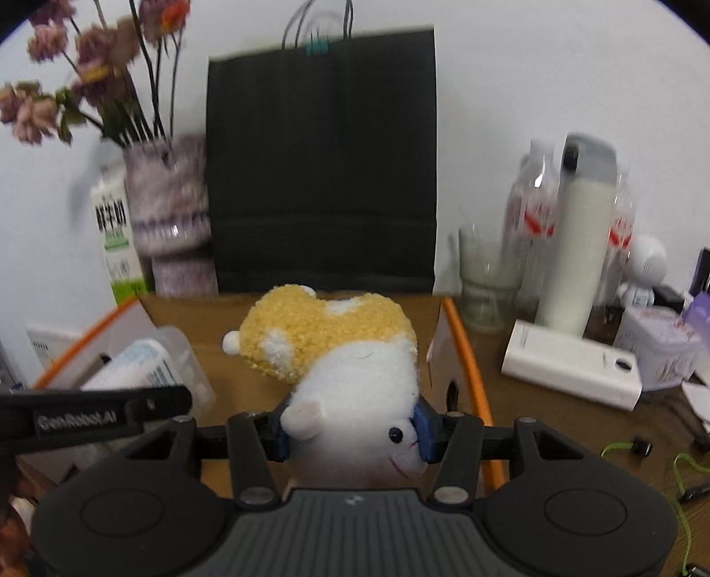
The scene depth at pixel 506,329 is 14.3 inches.
The scene depth at pixel 509,135 is 13.6 inches.
The scene depth at pixel 219,93 is 10.8 inches.
The scene depth at pixel 144,203 is 12.6 inches.
The scene depth at pixel 289,115 is 11.2 inches.
